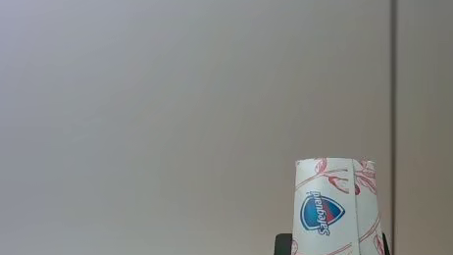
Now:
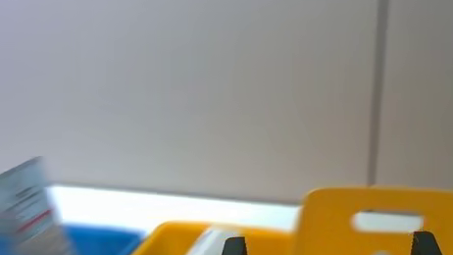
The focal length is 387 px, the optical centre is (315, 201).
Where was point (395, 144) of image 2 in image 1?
[416, 218]
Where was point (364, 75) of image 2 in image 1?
[378, 149]
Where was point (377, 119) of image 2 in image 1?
[395, 193]
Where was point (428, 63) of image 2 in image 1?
[447, 132]
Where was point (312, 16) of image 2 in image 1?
[319, 93]
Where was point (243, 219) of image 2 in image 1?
out of view
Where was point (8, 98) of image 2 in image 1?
out of view
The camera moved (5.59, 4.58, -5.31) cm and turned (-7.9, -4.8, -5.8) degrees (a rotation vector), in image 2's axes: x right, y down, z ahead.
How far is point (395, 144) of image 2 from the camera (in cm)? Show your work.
Match in image 1: (416, 218)
Lens distortion: small
With the camera's turn undone = (416, 218) rotated by (7.9, 4.8, 5.8) degrees = (452, 176)
Parallax in x = 452 - 395 = 57 px
Pixels from centre = 452 - 315 = 137 px
Depth = (focal length * move right - pixels from centre * move ahead) / parallax = (387 * 5.59 - 137 * (-5.31)) / 57 = (2163.33 - (-727.47)) / 57 = 2890.8 / 57 = 50.7 cm
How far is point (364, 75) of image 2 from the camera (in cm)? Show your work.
Match in image 1: (378, 149)
Lens distortion: small
With the camera's turn undone = (378, 149) rotated by (7.9, 4.8, 5.8) degrees = (422, 101)
Parallax in x = 422 - 364 = 58 px
Pixels from centre = 422 - 315 = 107 px
Depth = (focal length * move right - pixels from centre * move ahead) / parallax = (387 * 5.59 - 107 * (-5.31)) / 58 = (2163.33 - (-568.17)) / 58 = 2731.5 / 58 = 47.1 cm
